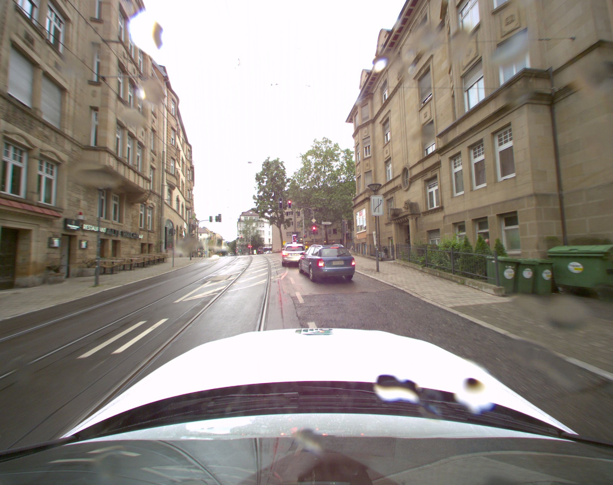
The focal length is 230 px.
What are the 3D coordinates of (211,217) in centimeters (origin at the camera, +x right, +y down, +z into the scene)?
(-1549, -366, 3592)

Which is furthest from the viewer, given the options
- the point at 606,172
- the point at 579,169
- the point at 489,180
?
the point at 489,180

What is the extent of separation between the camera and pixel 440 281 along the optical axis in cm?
824

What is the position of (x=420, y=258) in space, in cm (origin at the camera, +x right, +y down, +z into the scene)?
(541, 82, 1132)

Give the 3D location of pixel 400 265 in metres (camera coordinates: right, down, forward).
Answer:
(5.19, 1.39, 13.21)

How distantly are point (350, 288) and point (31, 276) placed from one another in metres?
12.5

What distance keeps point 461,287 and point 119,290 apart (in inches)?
478

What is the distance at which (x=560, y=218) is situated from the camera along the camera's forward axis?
753 cm

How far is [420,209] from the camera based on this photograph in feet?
49.3

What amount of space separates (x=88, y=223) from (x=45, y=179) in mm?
2810

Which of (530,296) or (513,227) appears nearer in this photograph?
(530,296)

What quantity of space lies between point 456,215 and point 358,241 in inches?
511

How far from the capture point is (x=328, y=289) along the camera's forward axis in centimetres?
778

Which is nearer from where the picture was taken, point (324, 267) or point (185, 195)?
point (324, 267)

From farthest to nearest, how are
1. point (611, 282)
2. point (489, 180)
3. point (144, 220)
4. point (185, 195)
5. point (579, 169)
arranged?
point (185, 195) → point (144, 220) → point (489, 180) → point (579, 169) → point (611, 282)

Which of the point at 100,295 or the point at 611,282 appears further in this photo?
the point at 100,295

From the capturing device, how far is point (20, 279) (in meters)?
9.01

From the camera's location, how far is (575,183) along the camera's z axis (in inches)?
284

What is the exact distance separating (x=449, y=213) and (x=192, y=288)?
11.8 m

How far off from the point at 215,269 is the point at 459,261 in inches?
523

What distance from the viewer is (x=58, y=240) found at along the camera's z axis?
1041 cm

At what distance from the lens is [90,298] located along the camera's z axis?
24.2 feet

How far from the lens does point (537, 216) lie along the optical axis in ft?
24.4
